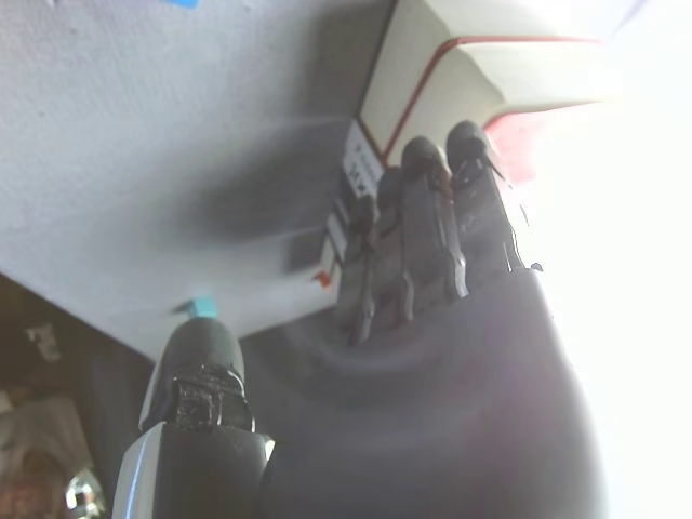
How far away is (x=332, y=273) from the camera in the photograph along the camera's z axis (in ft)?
1.347

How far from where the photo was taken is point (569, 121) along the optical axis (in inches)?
6.77
